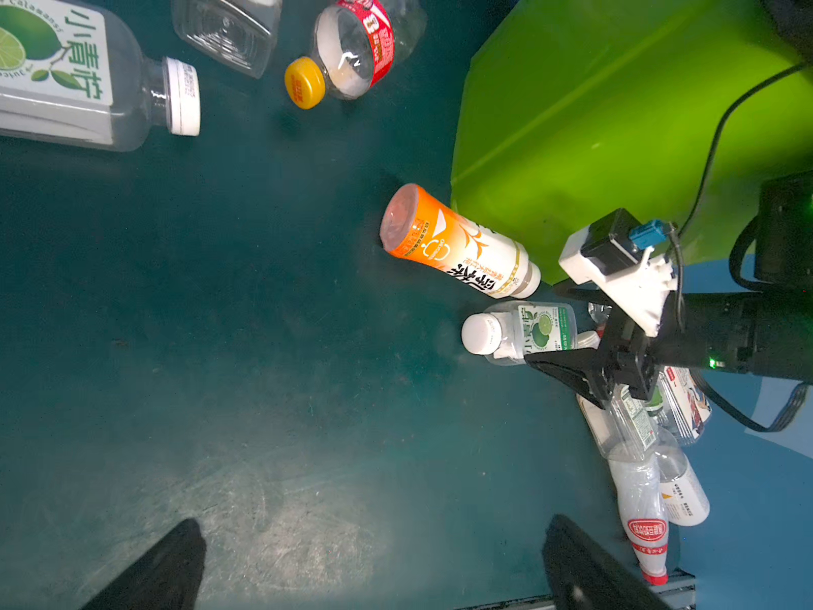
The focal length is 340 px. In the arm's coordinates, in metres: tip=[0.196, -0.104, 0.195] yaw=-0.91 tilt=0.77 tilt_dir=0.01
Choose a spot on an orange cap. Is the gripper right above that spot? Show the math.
Orange cap: at (304, 74)
Spot straight below the gripper: (243, 433)
Gap right in the picture: about 0.027 m
Gap up in the picture: about 0.249 m
Picture right, in the arm's axes = (cos(yaw), sin(yaw)) = (cos(-0.91), sin(-0.91)) = (0.614, -0.790)
Picture up, in the arm's axes = (-sin(yaw), cos(yaw)) = (0.790, 0.614)
Move = gap right * picture right + gap up * picture up = 0.027 * (0.614, -0.790) + 0.249 * (0.790, 0.614) = (0.213, 0.132) m
New position = tip + move = (0.196, -0.104) + (0.213, 0.132) = (0.409, 0.028) m
Distance to move = sqrt(0.213^2 + 0.132^2) = 0.251 m
Lined up (within 0.02 m)? 0.251 >= 0.02, so no
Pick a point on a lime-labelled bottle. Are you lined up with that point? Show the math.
Lime-labelled bottle: at (46, 72)
Spot straight below the gripper: (243, 433)
Gap right in the picture: about -0.113 m
Gap up in the picture: about 0.189 m
Picture right, in the arm's axes = (cos(yaw), sin(yaw)) = (cos(-0.91), sin(-0.91)) = (0.614, -0.790)
Picture up, in the arm's axes = (-sin(yaw), cos(yaw)) = (0.790, 0.614)
Move = gap right * picture right + gap up * picture up = -0.113 * (0.614, -0.790) + 0.189 * (0.790, 0.614) = (0.080, 0.205) m
New position = tip + move = (0.196, -0.104) + (0.080, 0.205) = (0.276, 0.101) m
Distance to move = sqrt(0.080^2 + 0.205^2) = 0.220 m
Lined up (within 0.02 m)? 0.220 >= 0.02, so no
